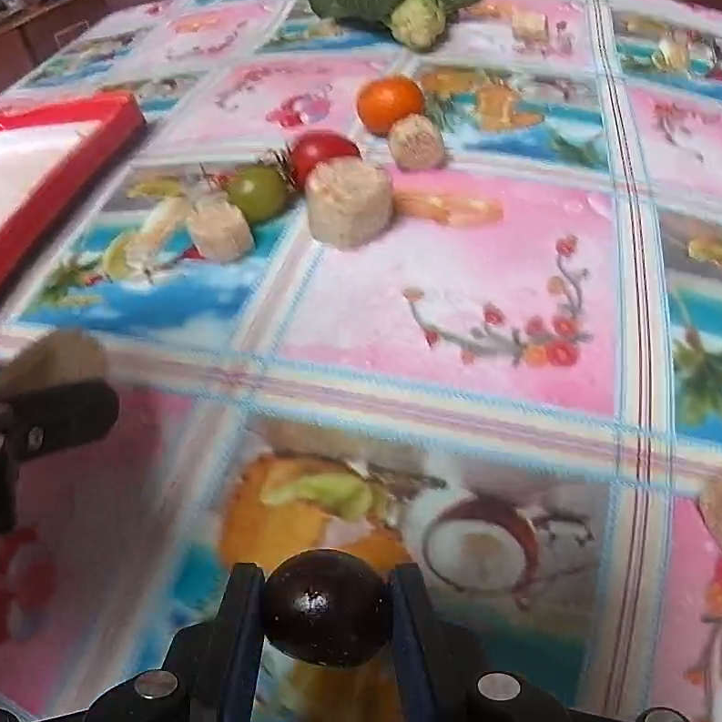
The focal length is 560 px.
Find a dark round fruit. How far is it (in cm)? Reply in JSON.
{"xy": [324, 605], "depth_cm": 10.6}
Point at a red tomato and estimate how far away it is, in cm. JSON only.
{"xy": [310, 148], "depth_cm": 22.3}
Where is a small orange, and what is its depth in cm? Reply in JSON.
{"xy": [385, 99], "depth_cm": 24.3}
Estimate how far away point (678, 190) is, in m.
0.216
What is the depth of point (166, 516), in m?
0.175
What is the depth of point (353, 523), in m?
0.163
